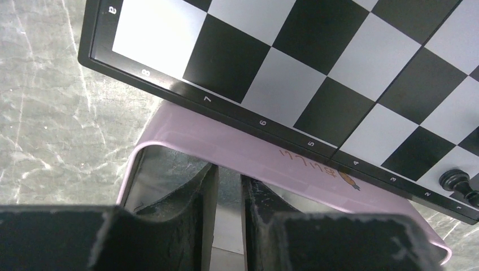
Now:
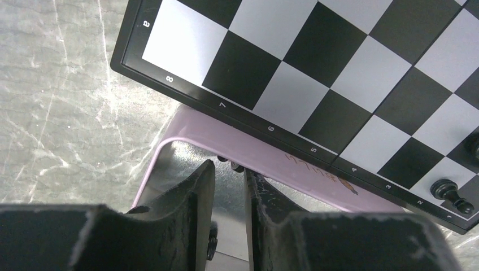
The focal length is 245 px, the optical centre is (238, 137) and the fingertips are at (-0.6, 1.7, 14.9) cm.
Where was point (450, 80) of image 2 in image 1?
[465, 61]
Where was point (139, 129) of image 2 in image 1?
[122, 126]
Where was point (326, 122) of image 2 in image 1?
[323, 113]
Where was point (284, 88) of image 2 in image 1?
[275, 78]
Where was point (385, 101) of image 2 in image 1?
[390, 87]
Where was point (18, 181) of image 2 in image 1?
[1, 185]
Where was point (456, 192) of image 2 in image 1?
[468, 184]
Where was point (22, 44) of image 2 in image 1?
out of view
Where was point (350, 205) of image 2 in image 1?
[352, 200]
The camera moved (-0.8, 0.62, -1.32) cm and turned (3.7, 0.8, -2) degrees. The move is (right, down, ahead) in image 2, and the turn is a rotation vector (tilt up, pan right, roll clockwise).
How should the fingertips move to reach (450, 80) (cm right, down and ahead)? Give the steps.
Match in image 1: (465, 61)
Lens distortion: small
Without the rotation = (465, 61) rotated by (-3.7, -0.8, 2) degrees = (457, 86)
Parallax in x = 457 - 450 = 7 px, too small to triangulate
Depth: about 13.4 cm
Right of the camera: about 11.8 cm
Down from the camera: about -3.1 cm
From the fingertips = (right, down, depth) - fingertips = (11.8, -3.1, 13.4) - (-0.6, 1.7, 14.9) = (12.4, -4.8, -1.5) cm
Between the fingers? no
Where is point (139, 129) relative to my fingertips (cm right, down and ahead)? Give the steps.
Match in image 1: (122, 126)
Lens distortion: small
Without the rotation = (122, 126) rotated by (-3.7, -0.8, 2) degrees = (118, 138)
Parallax in x = 118 - 139 = -21 px
Pixels from centre = 118 - 238 = -120 px
Depth = (focal length * move right - pixels from centre * move ahead) / parallax = (245 * (-0.8) - (-120) * (-1.32)) / (-21) = (-196 - 158.4) / (-21) = -354.4 / (-21) = 16.9 cm
Right of the camera = (x - centre x) * depth / focal length = (139 - 238) * 16.9 / 245 = -6.8 cm
Down from the camera = (y - centre y) * depth / focal length = (129 - 137) * 16.9 / 245 = -0.6 cm
From the fingertips = (right, down, depth) - fingertips = (-6.8, -0.6, 16.9) - (-0.6, 1.7, 14.9) = (-6.2, -2.3, 2.0) cm
Between the fingers? no
